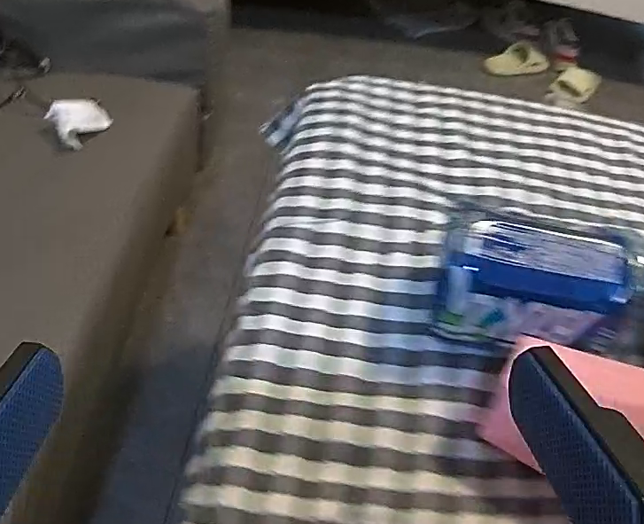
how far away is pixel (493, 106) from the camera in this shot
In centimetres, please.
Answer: 44.0 centimeters
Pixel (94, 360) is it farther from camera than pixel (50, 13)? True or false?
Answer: False
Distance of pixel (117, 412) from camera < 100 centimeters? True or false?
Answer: True
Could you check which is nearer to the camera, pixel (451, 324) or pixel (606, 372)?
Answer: Pixel (606, 372)
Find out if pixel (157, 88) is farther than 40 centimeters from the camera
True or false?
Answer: True
